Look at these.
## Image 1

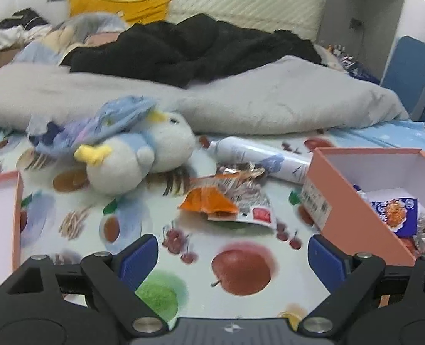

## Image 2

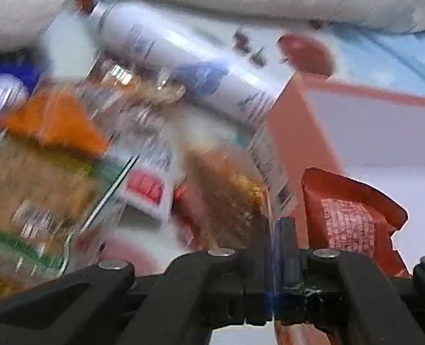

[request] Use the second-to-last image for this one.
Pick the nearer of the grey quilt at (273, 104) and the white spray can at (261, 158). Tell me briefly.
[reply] The white spray can is the nearer one.
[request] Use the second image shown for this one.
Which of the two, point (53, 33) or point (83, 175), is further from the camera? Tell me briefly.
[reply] Farther: point (53, 33)
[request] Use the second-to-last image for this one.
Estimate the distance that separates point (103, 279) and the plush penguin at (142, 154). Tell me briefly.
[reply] Somewhere around 0.394 metres.
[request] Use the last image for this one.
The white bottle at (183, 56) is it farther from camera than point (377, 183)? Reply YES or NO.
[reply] NO.
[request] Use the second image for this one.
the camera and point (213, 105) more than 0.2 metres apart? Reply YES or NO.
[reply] YES.
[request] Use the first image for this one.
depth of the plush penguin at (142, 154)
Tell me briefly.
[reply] 0.460 metres or so.
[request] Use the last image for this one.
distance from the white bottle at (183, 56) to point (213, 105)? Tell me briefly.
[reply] They're about 0.059 metres apart.
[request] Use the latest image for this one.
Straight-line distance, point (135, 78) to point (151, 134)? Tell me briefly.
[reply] Best guess: 0.084 metres.
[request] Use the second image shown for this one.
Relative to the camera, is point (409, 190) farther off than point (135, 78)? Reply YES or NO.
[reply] YES.
